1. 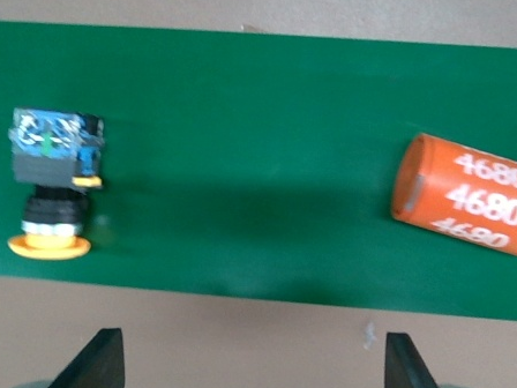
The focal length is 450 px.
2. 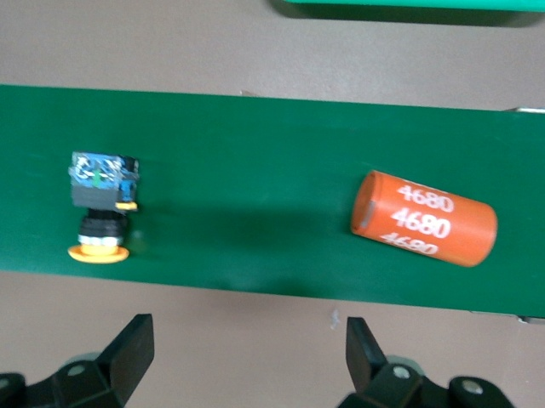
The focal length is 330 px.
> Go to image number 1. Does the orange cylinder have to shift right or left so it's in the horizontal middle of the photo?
left
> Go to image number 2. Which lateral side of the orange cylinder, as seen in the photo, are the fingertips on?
left
